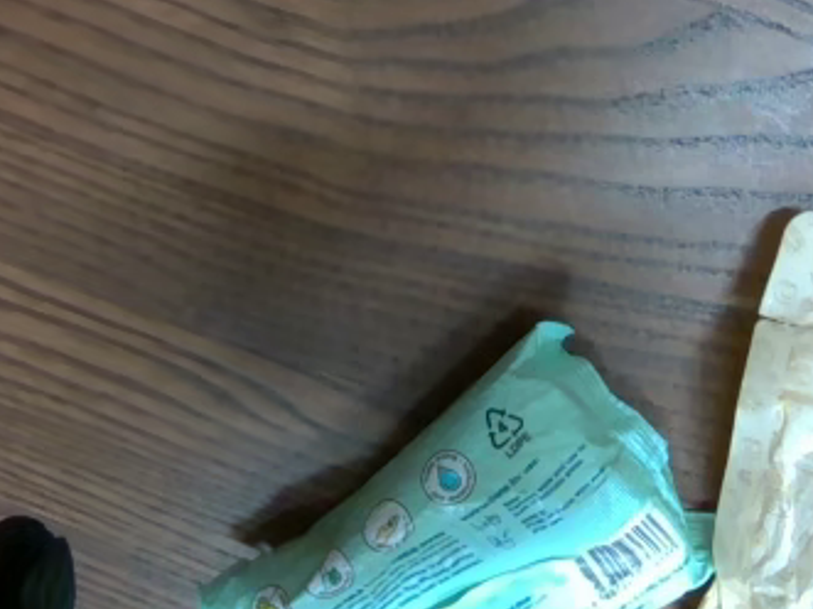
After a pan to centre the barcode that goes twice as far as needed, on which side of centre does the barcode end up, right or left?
left
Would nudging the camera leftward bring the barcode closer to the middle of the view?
no
